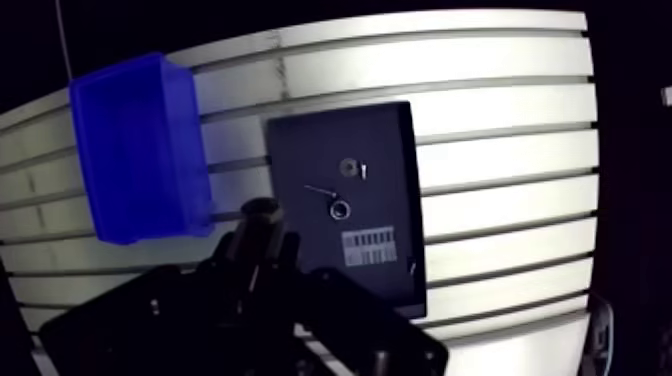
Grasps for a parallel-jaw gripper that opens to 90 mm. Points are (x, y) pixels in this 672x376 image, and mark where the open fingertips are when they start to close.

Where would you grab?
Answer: [[161, 124], [203, 108]]

